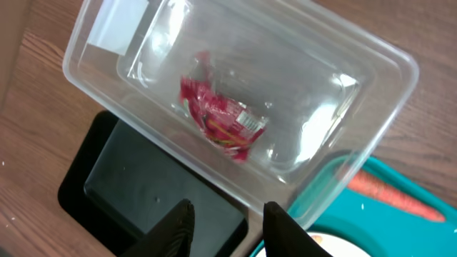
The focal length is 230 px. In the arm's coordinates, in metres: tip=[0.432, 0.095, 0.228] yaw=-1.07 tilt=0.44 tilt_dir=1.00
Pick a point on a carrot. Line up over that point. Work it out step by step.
Carrot: at (367, 185)
Going straight down, the gripper lands at: (264, 142)
Gap right in the image ≈ 0.124 m
Gap up in the image ≈ -0.043 m
Image right, in the arm's axes = (cos(yaw), sin(yaw)) = (cos(-1.07), sin(-1.07)) = (0.480, -0.877)
Image up, in the arm's axes = (-sin(yaw), cos(yaw)) = (0.877, 0.480)
Move = gap right × image right + gap up × image up = 0.124 × (0.480, -0.877) + (-0.043) × (0.877, 0.480) = (0.022, -0.129) m
Target = tip + move = (0.432, 0.095) + (0.022, -0.129) = (0.454, -0.034) m
Length of the move = √(0.022² + (-0.129)²) = 0.131 m
Already lined up (within 0.02 m)? 0.131 ≥ 0.02, so no
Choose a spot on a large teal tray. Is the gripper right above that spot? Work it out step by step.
Large teal tray: at (388, 231)
Going straight down, the gripper lands at: (264, 142)
Gap right in the image ≈ 0.160 m
Gap up in the image ≈ -0.108 m
Image right, in the arm's axes = (cos(yaw), sin(yaw)) = (cos(-1.07), sin(-1.07)) = (0.480, -0.877)
Image up, in the arm's axes = (-sin(yaw), cos(yaw)) = (0.877, 0.480)
Move = gap right × image right + gap up × image up = 0.160 × (0.480, -0.877) + (-0.108) × (0.877, 0.480) = (-0.018, -0.192) m
Target = tip + move = (0.432, 0.095) + (-0.018, -0.192) = (0.414, -0.097) m
Length of the move = √((-0.018)² + (-0.192)²) = 0.193 m
Lined up (within 0.02 m)? 0.193 ≥ 0.02, so no
